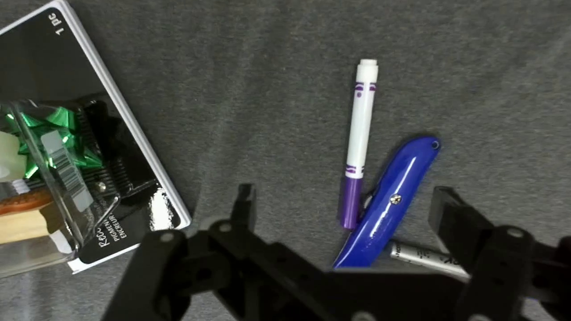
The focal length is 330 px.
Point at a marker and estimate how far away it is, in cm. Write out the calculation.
Pixel: (367, 68)
Edge pixels: (349, 228), (368, 59)
Size in the image = sqrt((368 - 349)^2 + (228 - 59)^2) = 170 px
Physical size: about 13.9 cm
Distance from the camera = focal length * physical size / size in the image = 330 * 13.9 / 170 = 27.0 cm
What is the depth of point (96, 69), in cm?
24.5
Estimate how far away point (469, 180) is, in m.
0.287
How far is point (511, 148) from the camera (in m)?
0.280
